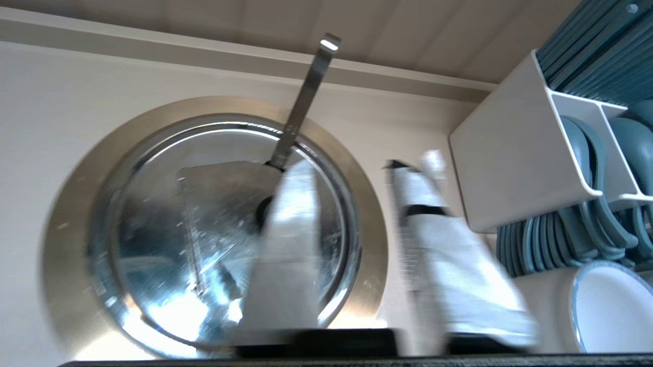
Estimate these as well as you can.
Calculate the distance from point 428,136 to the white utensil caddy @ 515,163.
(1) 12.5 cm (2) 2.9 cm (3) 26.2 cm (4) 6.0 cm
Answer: 1
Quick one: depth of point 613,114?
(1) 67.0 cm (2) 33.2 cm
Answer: 2
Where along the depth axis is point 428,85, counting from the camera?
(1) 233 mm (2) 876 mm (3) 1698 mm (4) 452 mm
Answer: 4
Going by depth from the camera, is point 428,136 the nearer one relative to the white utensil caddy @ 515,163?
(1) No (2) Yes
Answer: 1
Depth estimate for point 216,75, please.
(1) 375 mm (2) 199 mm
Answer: 1
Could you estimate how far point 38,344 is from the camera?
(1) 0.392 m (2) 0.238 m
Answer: 2
